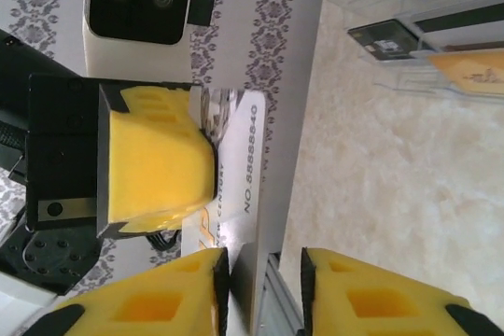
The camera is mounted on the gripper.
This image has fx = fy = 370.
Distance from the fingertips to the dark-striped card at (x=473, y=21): 210 mm.
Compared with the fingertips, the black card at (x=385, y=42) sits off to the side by 111 mm right.
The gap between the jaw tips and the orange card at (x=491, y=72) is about 224 mm.
